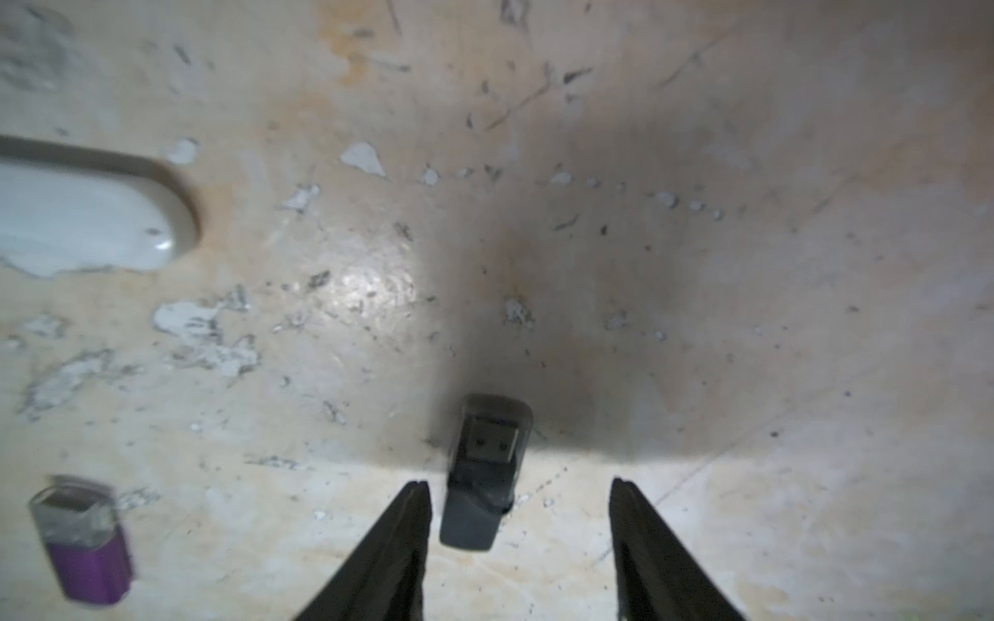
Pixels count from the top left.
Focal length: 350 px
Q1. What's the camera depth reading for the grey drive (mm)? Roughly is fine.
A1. The depth is 98 millimeters.

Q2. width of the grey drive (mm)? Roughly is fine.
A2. About 19 millimeters.

